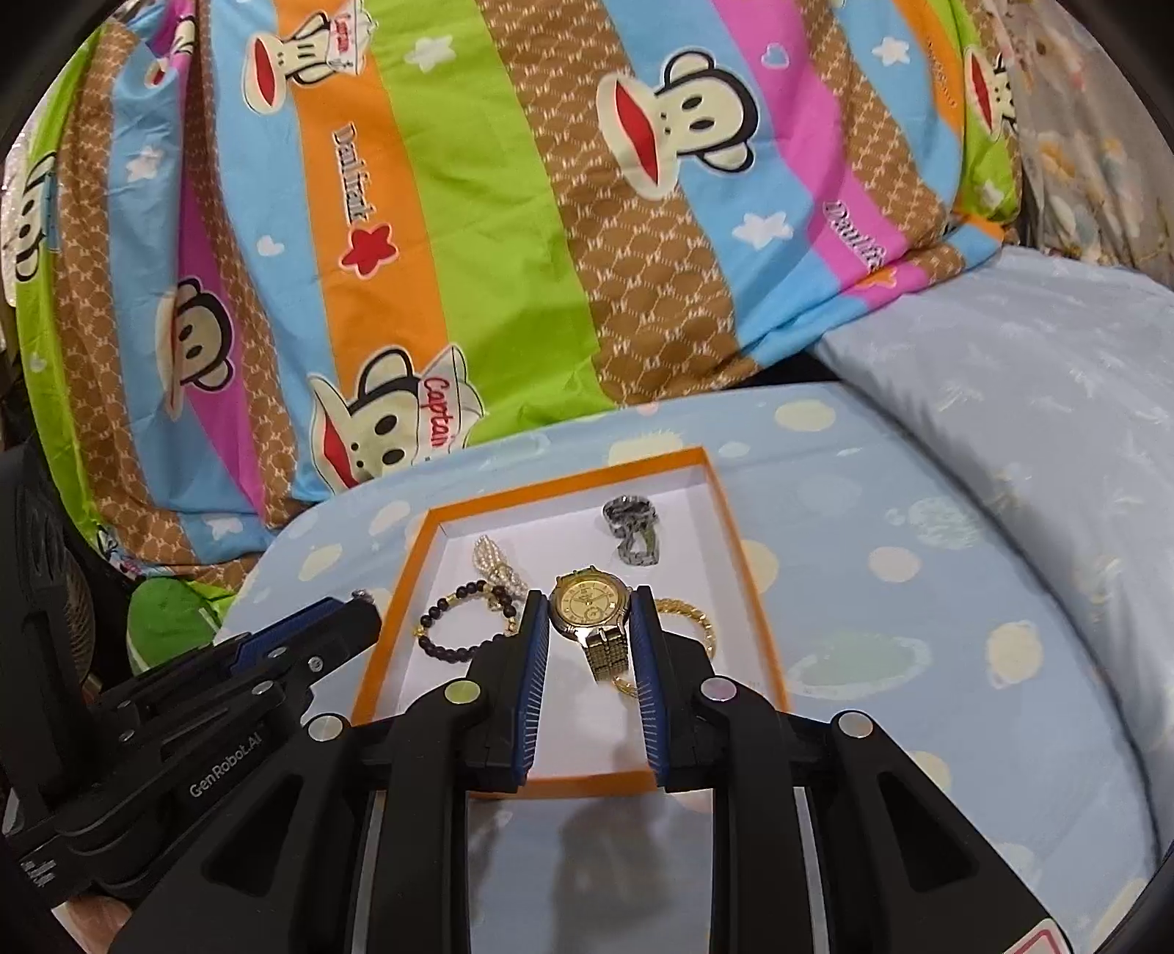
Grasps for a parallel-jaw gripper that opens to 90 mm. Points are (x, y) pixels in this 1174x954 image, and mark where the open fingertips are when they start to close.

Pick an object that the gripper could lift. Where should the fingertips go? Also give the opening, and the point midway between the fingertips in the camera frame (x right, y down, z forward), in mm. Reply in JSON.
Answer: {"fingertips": [[594, 535], [671, 519]], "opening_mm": 50, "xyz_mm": [27, 21, 288]}

